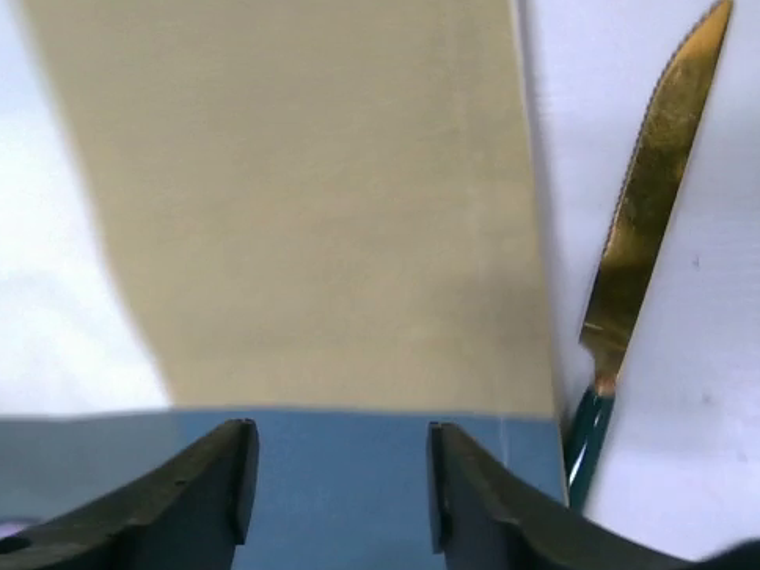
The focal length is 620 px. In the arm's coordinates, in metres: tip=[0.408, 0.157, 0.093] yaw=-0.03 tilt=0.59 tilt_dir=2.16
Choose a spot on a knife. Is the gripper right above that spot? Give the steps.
Knife: at (680, 95)
Going straight down, the gripper lands at: (429, 329)
Gap right in the picture ≈ 0.066 m
Gap up in the picture ≈ 0.076 m
Picture right, in the arm's axes = (cos(yaw), sin(yaw)) = (cos(-0.03), sin(-0.03)) = (1.000, -0.030)
Picture up, in the arm's axes = (-sin(yaw), cos(yaw)) = (0.030, 1.000)
Move = gap right · picture right + gap up · picture up = 0.066 · (1.000, -0.030) + 0.076 · (0.030, 1.000) = (0.068, 0.074) m
Target = tip + move = (0.408, 0.157) + (0.068, 0.074) = (0.476, 0.231) m
Length of the move = √(0.068² + 0.074²) = 0.100 m
Lined up (within 0.02 m)? 0.100 ≥ 0.02, so no
